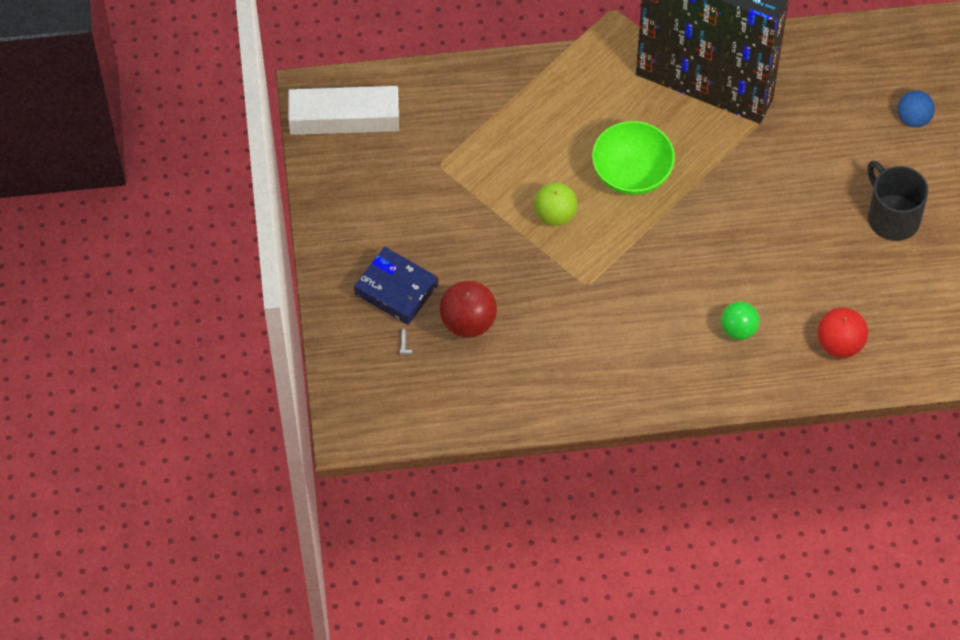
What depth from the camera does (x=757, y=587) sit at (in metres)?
5.050

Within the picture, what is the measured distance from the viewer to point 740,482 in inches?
202.61

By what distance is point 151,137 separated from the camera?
5.496 metres

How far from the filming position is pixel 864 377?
4.186 meters

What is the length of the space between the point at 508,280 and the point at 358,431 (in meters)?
0.331

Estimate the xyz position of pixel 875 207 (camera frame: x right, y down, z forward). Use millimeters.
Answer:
(586, -167, 4253)

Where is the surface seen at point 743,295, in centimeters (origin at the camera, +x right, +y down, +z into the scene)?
(39.1, -3.6, 425.2)

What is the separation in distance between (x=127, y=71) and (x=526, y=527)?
4.052 feet

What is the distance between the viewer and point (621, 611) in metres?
5.030

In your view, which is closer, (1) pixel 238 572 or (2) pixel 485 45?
(1) pixel 238 572

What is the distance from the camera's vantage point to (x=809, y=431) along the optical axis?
17.039ft

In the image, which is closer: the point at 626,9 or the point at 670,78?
the point at 670,78

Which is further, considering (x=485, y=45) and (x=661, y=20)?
(x=485, y=45)

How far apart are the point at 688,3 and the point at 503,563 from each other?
1274 millimetres

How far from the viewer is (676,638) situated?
5006 mm

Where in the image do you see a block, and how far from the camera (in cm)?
(343, 110), 435.8 cm

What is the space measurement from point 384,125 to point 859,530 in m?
1.286

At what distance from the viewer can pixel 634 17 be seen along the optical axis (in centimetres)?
562.0
